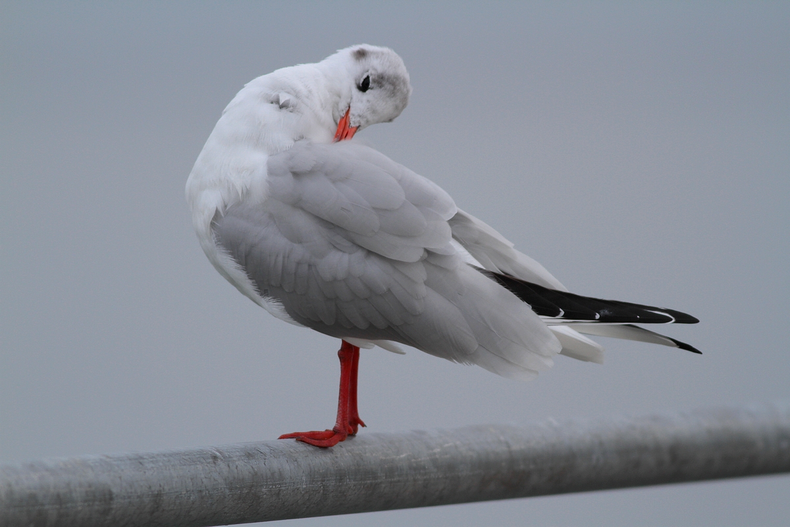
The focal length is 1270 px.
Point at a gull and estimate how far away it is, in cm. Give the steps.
Location: (376, 238)
Opposite edges: (214, 131), (692, 348)
Span in the image = √((692 − 214)² + (348 − 131)²) = 525 px
True span ≈ 30.5 cm
Depth = focal length × true span / span in the image = 1270 × 30.5 / 525 = 73.8 cm
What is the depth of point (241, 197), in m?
0.74
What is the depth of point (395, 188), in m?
0.73
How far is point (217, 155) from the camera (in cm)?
75.4
